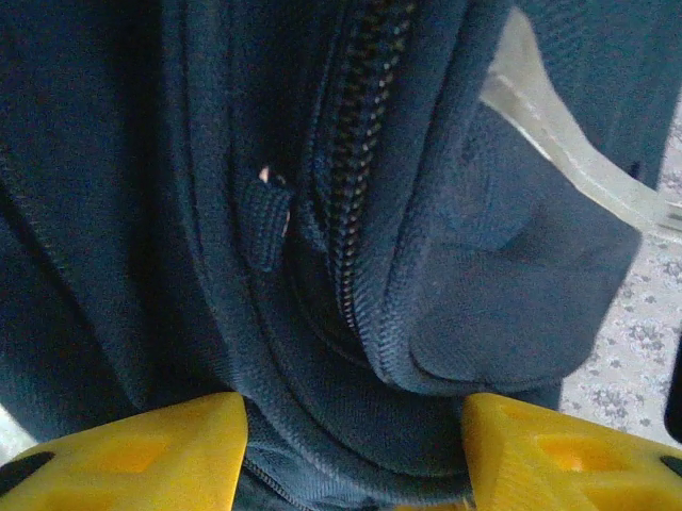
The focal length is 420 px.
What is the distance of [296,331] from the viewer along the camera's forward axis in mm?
89

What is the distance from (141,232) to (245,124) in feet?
0.106

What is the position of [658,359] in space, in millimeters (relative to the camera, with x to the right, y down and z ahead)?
(474, 154, 613)

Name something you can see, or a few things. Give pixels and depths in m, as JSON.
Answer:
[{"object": "zipper teeth", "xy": [358, 160], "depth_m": 0.071}]

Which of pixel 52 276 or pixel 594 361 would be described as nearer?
pixel 52 276

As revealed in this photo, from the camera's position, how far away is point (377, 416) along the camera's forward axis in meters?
0.094

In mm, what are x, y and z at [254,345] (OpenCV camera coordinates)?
(-17, 18, 85)

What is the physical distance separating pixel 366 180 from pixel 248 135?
0.072ft

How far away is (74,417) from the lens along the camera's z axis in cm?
8.6

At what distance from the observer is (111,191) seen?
0.259 ft

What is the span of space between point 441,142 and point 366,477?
0.073 metres

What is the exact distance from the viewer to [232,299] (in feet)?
0.266

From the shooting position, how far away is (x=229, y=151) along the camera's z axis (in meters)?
0.073

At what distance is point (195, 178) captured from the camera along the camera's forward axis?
0.237 feet

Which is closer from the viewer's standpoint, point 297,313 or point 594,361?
point 297,313

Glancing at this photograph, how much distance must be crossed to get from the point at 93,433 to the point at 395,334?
0.057 meters

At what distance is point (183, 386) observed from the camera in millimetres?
92
